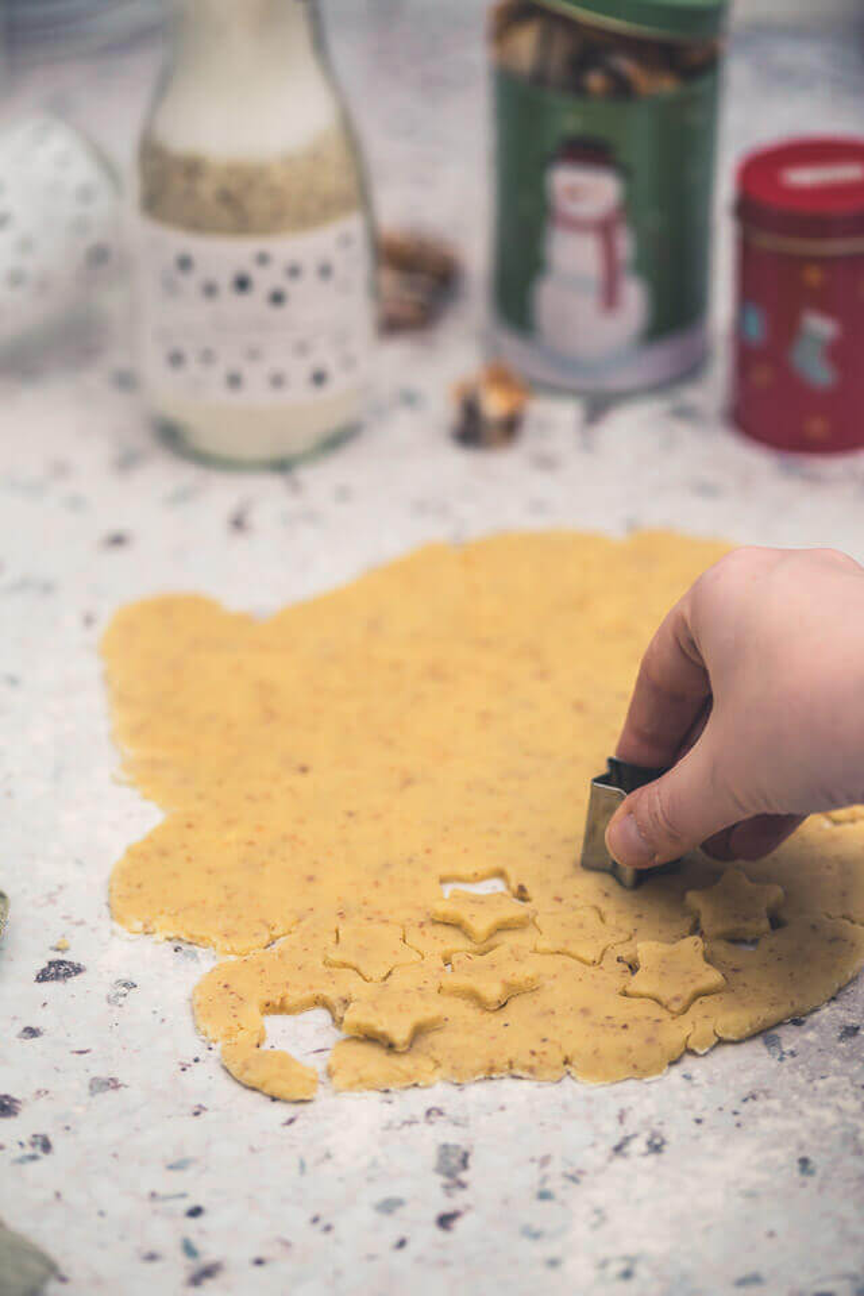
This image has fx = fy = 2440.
<question>Give me the width of the white polka dot label, please. Write numbers in words.</question>
<answer>seventy-one millimetres</answer>
<question>Say which is nearer to the lens: the metal cookie cutter at (604, 813) or the white polka dot label.</question>
<answer>the metal cookie cutter</answer>
<question>For a two-finger grasp, how wide is the metal cookie cutter at (604, 813)? Write numbers in words.</question>
<answer>twenty-three millimetres</answer>
